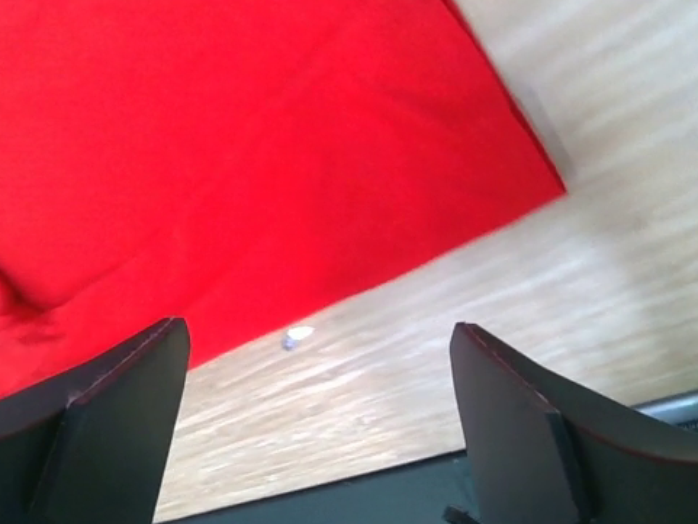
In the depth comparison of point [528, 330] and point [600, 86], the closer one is point [600, 86].
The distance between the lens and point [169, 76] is 323 mm.
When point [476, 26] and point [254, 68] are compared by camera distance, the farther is point [254, 68].
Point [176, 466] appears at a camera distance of 431 mm.
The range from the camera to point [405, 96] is 266 mm.
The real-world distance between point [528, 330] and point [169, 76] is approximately 241 mm.
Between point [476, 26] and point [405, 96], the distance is 43 mm.
